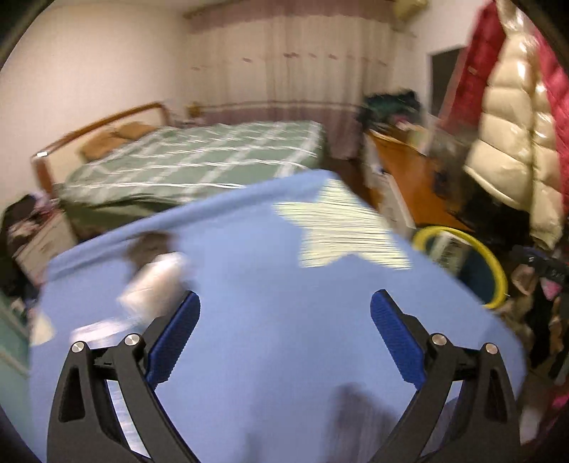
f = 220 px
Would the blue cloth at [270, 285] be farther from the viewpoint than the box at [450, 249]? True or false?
false
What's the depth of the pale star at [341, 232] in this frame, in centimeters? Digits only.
31.8
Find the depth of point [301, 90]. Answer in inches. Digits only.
94.7
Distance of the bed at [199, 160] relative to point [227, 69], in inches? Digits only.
88.2
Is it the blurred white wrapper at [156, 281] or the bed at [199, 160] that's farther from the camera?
bed
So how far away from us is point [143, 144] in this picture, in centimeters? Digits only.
164.4
